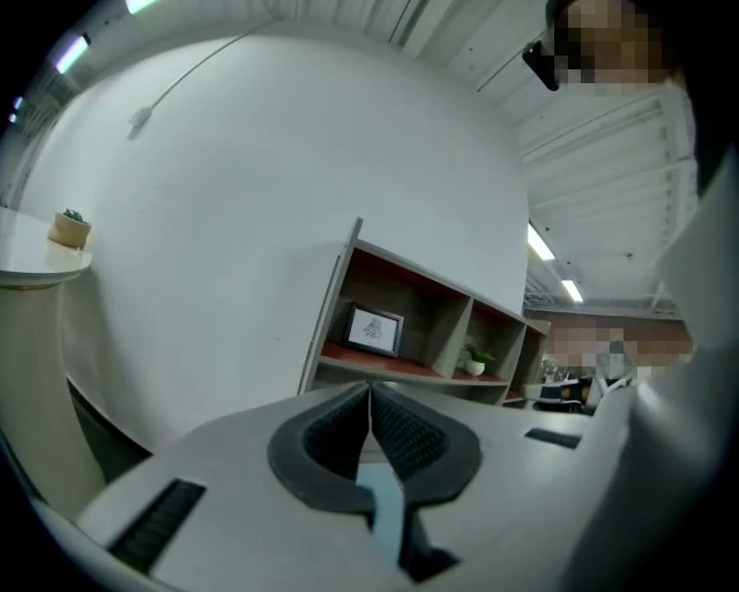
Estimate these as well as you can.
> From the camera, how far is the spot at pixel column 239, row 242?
The depth is 0.375 m.
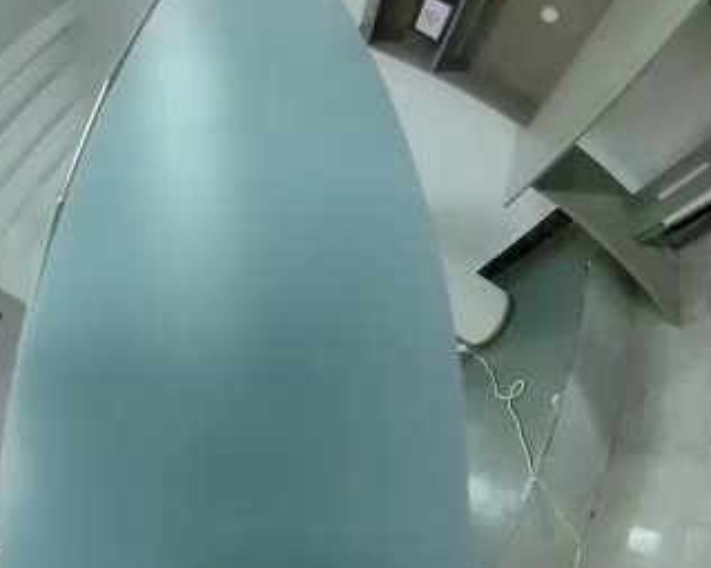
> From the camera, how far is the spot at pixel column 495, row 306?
The depth is 1.637 m.
